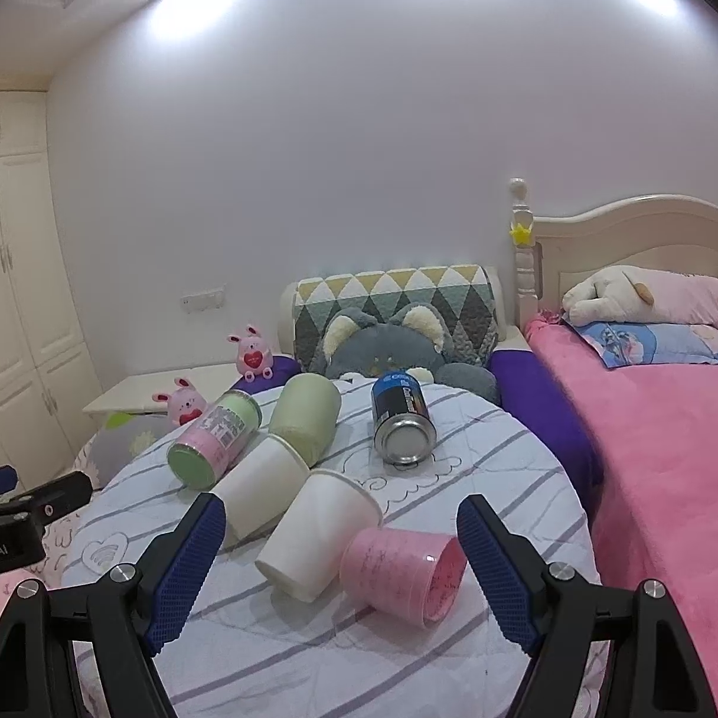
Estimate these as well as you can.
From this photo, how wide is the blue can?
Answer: Around 5.8 centimetres, I'd say.
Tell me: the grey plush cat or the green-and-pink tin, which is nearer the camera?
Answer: It's the green-and-pink tin.
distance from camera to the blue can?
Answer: The camera is 36.3 centimetres from the blue can.
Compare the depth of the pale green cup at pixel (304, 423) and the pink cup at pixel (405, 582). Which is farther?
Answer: Looks like the pale green cup.
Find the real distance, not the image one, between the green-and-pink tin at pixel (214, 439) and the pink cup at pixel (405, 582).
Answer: That's roughly 27.0 centimetres.
